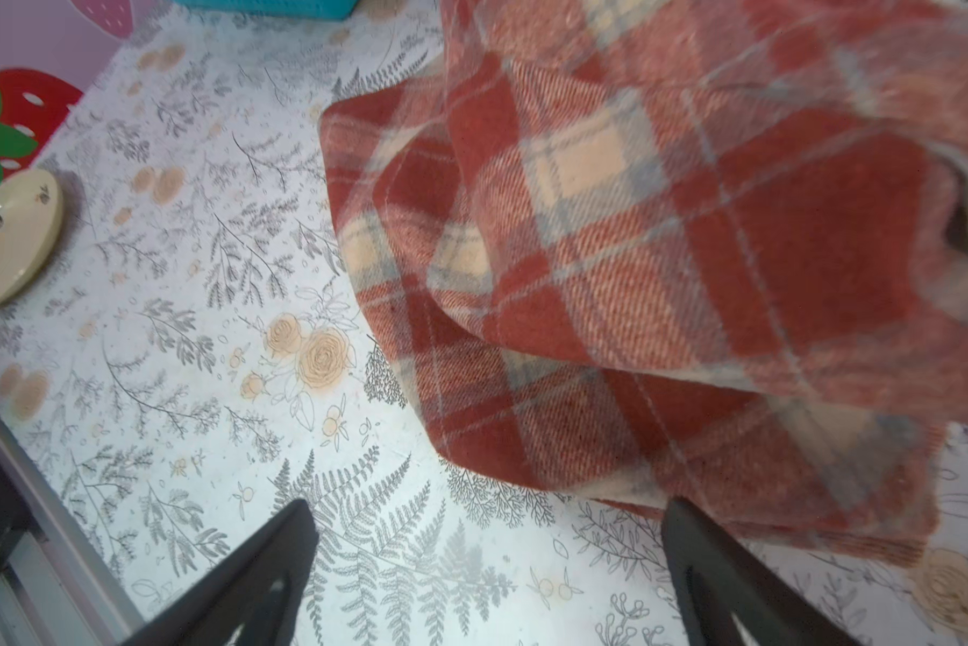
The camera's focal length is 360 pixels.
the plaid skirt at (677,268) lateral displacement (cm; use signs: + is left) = -5.6
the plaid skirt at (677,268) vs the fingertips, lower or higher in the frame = higher
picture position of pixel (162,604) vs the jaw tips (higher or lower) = lower
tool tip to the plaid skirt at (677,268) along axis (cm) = 3.8
